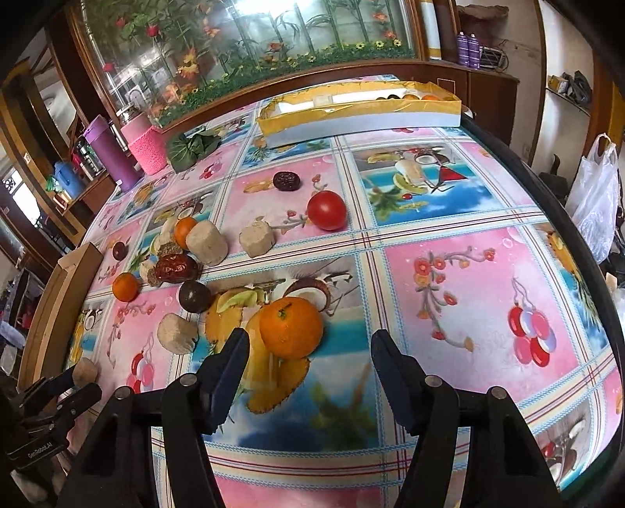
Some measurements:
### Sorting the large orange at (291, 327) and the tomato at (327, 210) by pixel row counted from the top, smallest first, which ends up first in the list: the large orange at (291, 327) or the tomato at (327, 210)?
The tomato.

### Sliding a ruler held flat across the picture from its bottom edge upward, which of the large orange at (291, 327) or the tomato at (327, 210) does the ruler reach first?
The large orange.

